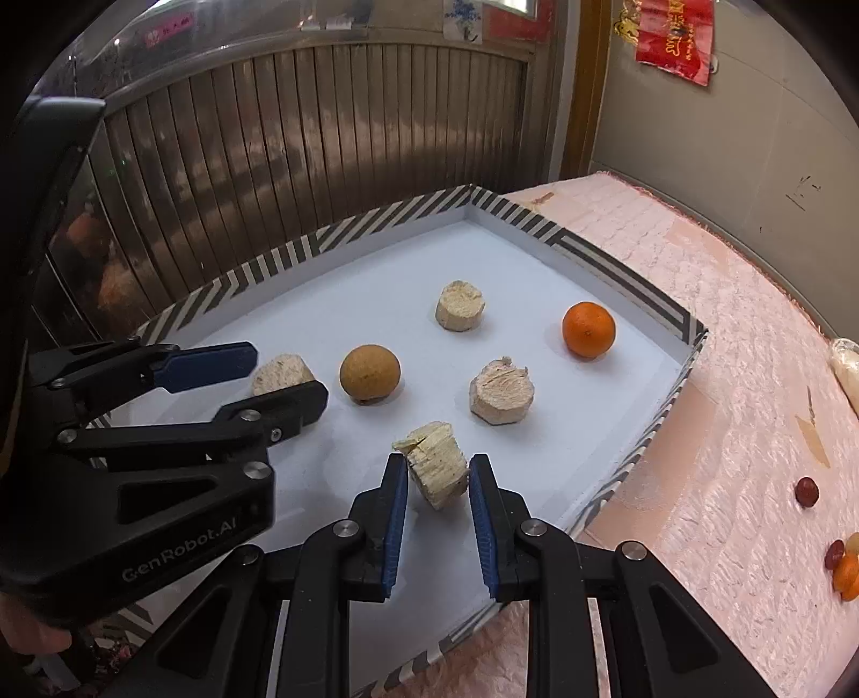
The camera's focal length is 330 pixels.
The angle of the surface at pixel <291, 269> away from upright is 1 degree.
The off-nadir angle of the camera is 43 degrees.
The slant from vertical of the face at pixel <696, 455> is 90 degrees.
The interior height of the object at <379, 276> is 0.031 meters.
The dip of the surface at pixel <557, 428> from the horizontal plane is 0 degrees.
